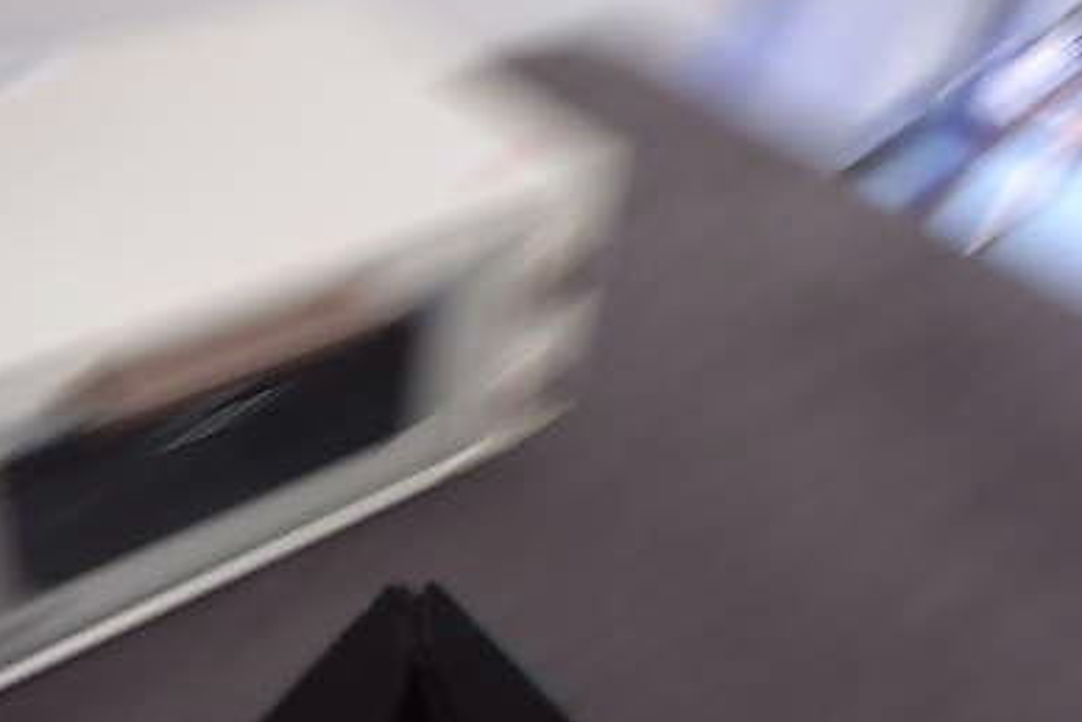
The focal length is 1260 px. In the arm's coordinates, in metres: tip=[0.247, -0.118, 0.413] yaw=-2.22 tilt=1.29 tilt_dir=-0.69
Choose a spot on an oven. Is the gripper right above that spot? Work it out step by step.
Oven: at (143, 319)
Going straight down, the gripper lands: below the image
Gap right in the image ≈ -0.080 m
Gap up in the image ≈ 0.311 m
Image right, in the arm's axes = (cos(yaw), sin(yaw)) = (cos(-2.22), sin(-2.22)) = (-0.605, -0.797)
Image up, in the arm's axes = (-sin(yaw), cos(yaw)) = (0.797, -0.605)
Move = gap right × image right + gap up × image up = -0.080 × (-0.605, -0.797) + 0.311 × (0.797, -0.605) = (0.296, -0.124) m
Target = tip + move = (0.247, -0.118) + (0.296, -0.124) = (0.543, -0.242) m
Length of the move = √(0.296² + (-0.124)²) = 0.321 m
Lined up (within 0.02 m)? 0.321 ≥ 0.02, so no
